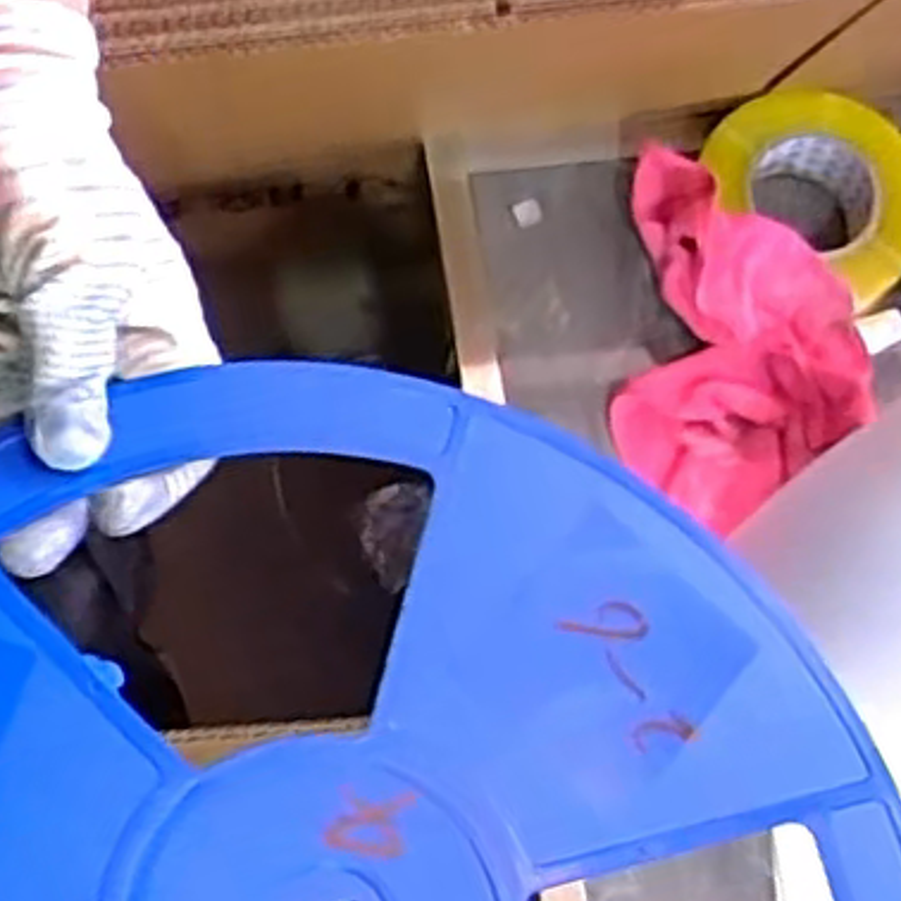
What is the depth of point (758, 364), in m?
0.80
